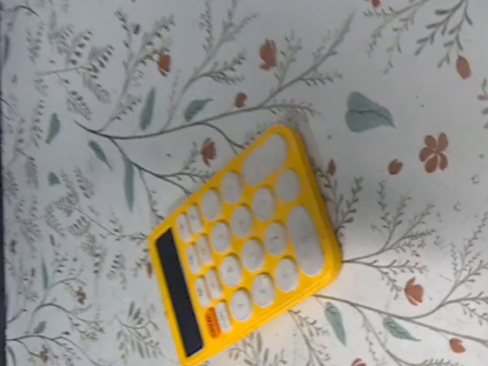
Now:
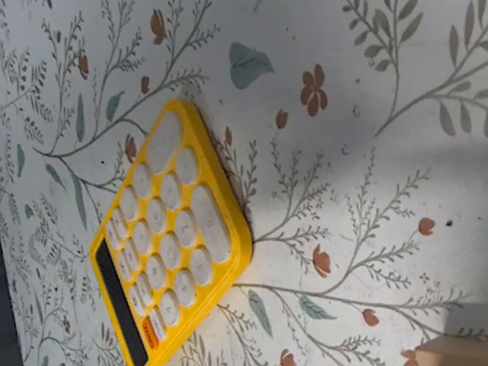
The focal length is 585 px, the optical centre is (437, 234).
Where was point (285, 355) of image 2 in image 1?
[357, 363]
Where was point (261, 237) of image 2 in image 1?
[351, 260]
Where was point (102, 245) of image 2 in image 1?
[166, 234]
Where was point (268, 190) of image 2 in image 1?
[368, 222]
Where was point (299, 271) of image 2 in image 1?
[387, 295]
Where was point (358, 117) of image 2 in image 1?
[476, 184]
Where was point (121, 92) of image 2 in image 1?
[208, 99]
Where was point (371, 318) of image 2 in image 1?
[457, 346]
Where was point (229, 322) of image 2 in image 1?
[298, 325]
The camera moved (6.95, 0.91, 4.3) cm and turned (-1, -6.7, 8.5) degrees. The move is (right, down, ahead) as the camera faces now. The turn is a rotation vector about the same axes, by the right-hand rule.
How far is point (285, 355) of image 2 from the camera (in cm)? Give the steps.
Same point in image 1: (357, 363)
Lens distortion: small, but non-square pixels can throw off triangulation
Depth ≈ 25.5 cm
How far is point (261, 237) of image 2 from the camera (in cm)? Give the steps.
Same point in image 1: (351, 260)
Lens distortion: small
Corrected for the turn = (351, 260) rotated by (1, 6.7, -8.5) degrees = (424, 257)
Parallax in x = 424 - 261 = 163 px
Pixels from centre = 424 - 437 = -13 px
Depth = (focal length * move right - pixels from centre * move ahead) / parallax = (585 * 6.95 - (-13) * 4.3) / 163 = (4065.75 - (-55.9)) / 163 = 4121.65 / 163 = 25.3 cm
